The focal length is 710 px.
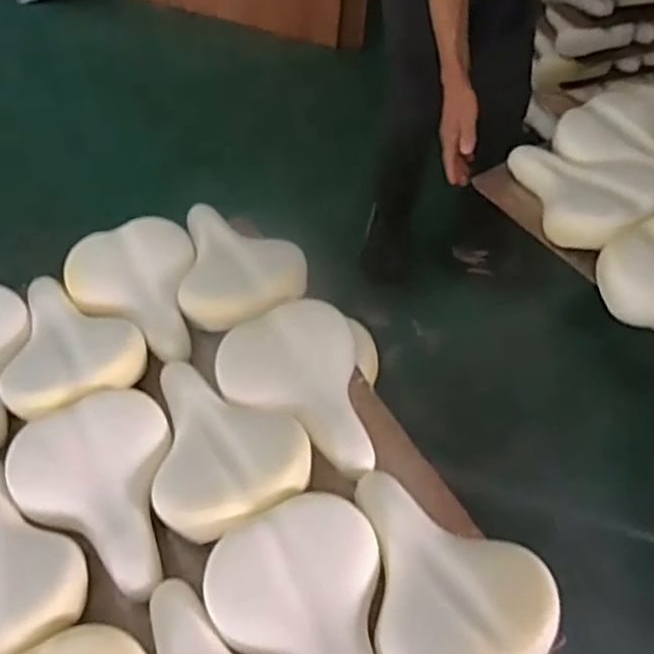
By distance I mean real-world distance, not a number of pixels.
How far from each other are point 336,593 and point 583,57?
5.052 ft

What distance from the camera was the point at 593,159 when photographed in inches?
44.67

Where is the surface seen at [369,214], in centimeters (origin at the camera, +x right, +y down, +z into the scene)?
(11.6, -30.7, 193.0)

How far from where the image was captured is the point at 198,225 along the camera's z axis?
3.561 ft

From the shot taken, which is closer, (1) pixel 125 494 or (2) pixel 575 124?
(1) pixel 125 494

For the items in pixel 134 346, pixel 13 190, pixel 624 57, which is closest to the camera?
pixel 134 346

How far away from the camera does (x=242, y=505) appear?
2.581 ft

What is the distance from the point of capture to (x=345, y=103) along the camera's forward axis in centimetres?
267.8

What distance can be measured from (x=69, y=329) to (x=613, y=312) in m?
0.752

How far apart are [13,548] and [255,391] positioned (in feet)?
1.062

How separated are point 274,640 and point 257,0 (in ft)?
8.135

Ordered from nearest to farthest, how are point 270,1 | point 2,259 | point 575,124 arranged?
point 575,124 < point 2,259 < point 270,1

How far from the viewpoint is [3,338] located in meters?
0.957

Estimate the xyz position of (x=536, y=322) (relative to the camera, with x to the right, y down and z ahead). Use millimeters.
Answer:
(514, -13, 1760)

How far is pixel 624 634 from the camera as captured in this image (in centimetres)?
120.7

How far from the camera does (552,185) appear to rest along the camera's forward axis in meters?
1.108

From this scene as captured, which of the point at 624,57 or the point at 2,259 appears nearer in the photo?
the point at 624,57

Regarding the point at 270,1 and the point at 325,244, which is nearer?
the point at 325,244

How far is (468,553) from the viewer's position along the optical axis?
0.735 metres

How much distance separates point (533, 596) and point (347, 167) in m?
1.475

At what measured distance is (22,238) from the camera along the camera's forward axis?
225.4 centimetres

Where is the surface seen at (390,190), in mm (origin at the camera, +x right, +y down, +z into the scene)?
(169, -362, 1876)

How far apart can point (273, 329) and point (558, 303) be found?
101.9cm
